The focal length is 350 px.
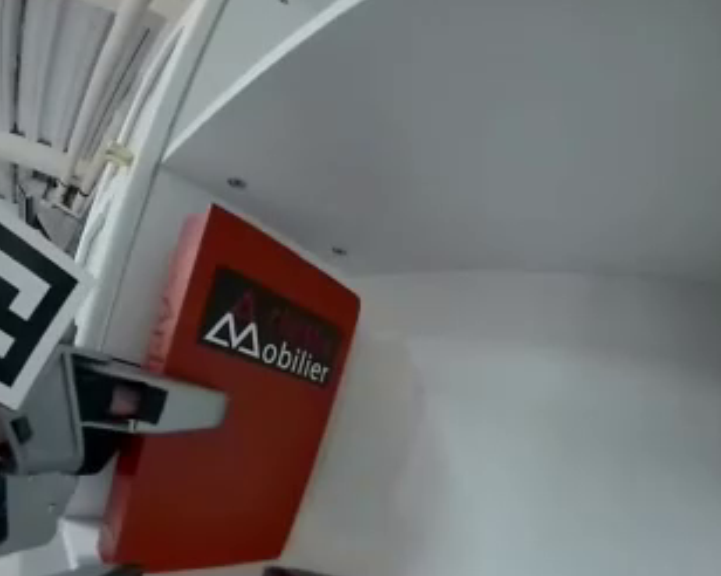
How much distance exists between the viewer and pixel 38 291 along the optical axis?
97 mm

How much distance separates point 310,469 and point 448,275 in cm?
22.2

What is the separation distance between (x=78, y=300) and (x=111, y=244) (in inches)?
5.68

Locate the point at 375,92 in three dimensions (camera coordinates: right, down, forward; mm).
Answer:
(13, -99, 188)

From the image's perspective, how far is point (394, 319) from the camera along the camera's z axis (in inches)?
14.74

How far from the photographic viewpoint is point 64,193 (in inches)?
89.27

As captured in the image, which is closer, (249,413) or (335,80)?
(335,80)

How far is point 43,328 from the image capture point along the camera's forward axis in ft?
0.316

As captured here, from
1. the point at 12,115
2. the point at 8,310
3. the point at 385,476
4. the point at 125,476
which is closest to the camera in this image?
the point at 8,310

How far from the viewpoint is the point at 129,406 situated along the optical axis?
0.462 feet

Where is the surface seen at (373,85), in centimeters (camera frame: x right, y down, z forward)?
(1.2, -10.1, 18.4)

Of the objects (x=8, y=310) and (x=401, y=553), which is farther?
(x=401, y=553)

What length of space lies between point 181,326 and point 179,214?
0.125 metres

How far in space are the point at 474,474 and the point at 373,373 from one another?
137mm

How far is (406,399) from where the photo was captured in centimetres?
33.1

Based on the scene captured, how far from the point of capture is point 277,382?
0.255m

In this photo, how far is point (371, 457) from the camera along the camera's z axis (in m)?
0.323

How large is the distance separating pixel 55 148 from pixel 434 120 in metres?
3.340

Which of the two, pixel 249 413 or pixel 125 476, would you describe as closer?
pixel 125 476

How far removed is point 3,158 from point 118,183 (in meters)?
3.250

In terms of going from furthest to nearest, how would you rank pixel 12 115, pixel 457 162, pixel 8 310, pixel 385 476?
pixel 12 115 > pixel 385 476 > pixel 457 162 > pixel 8 310

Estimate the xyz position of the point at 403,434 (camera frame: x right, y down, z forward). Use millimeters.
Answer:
(45, 128, 317)

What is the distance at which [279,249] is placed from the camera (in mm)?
259
